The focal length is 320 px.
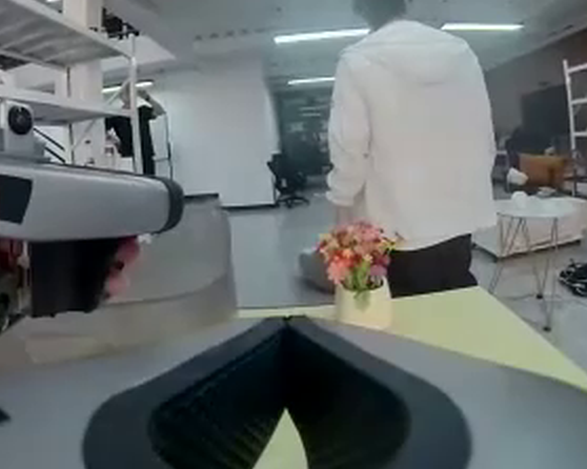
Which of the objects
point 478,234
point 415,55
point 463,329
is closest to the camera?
point 463,329

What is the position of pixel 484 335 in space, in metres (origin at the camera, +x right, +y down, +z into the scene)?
(0.329, 0.186, 0.513)

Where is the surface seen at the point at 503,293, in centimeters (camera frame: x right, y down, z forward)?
(153.1, 48.5, 213.5)

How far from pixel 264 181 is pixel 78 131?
4160 mm

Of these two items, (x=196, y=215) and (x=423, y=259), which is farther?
(x=423, y=259)

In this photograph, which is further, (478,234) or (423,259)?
(478,234)

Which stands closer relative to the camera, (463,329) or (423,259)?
(463,329)

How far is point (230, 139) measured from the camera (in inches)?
229.47

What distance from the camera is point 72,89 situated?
199.6 cm

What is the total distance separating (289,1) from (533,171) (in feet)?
12.498

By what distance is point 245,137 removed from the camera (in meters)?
5.817

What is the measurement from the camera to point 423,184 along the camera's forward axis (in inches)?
36.38

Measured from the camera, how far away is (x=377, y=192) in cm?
98.2

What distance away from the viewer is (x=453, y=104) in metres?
0.864

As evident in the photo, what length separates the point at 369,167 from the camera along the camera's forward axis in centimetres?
98.3

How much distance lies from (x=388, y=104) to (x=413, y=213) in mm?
343

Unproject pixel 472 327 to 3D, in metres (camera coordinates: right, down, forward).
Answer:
(0.320, 0.177, 0.541)

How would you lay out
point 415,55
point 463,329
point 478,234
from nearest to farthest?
1. point 463,329
2. point 415,55
3. point 478,234

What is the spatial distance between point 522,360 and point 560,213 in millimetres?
1553

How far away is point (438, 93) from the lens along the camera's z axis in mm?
853

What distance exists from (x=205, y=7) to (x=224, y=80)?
229.5 cm

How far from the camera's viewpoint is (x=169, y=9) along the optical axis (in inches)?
123.32

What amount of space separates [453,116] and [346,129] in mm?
341
